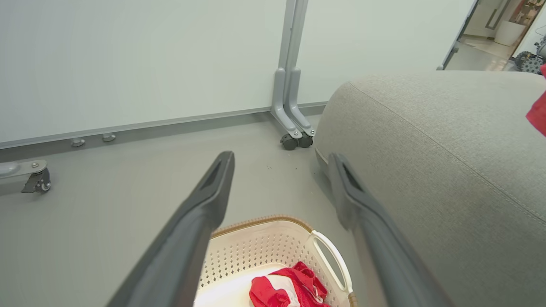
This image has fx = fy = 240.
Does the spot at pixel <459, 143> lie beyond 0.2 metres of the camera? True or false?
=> True.
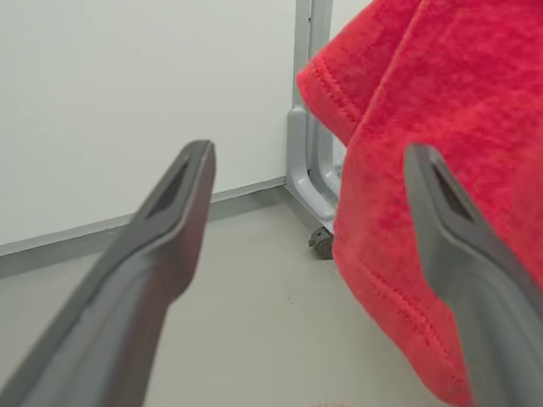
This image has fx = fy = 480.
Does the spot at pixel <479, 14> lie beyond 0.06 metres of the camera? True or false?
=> True.
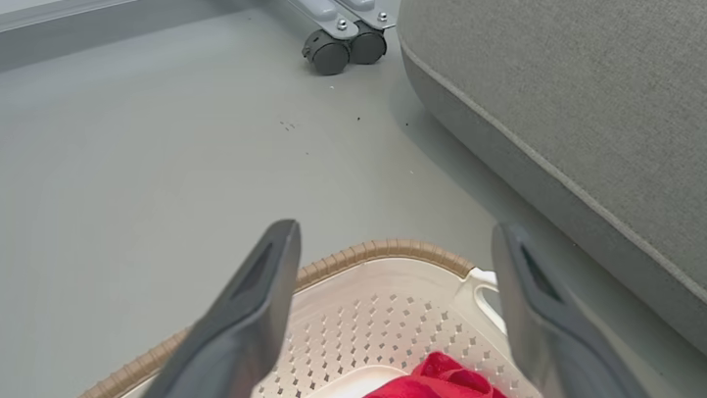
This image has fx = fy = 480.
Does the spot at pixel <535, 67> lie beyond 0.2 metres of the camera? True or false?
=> True.
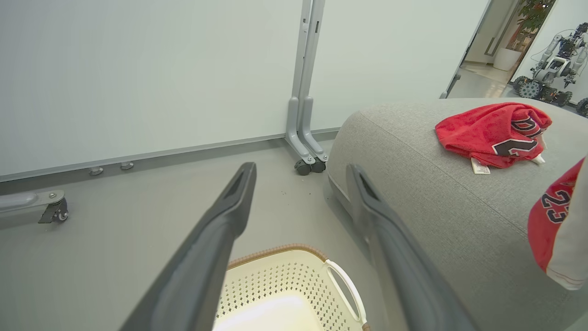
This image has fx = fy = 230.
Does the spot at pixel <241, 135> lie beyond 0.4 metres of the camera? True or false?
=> True.
